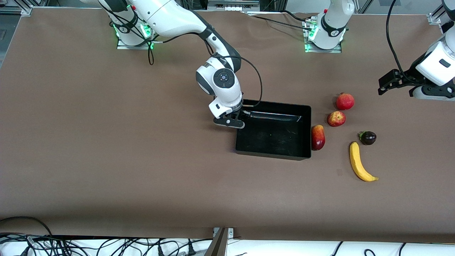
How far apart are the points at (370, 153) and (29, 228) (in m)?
1.53
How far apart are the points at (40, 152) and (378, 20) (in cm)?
188.7
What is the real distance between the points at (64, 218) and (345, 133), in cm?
130.5
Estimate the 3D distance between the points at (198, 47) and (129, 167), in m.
0.71
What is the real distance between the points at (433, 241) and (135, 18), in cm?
166.9
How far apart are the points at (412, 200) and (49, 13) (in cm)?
209.4
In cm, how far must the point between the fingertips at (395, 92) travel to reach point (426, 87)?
19.2
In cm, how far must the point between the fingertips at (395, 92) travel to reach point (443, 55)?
21.6
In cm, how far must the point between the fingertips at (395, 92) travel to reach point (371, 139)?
41.3
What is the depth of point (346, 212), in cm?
99.1
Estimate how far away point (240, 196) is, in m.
1.01
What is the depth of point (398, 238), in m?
0.96
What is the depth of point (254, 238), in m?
0.95
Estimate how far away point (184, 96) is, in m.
1.17
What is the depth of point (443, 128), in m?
1.11
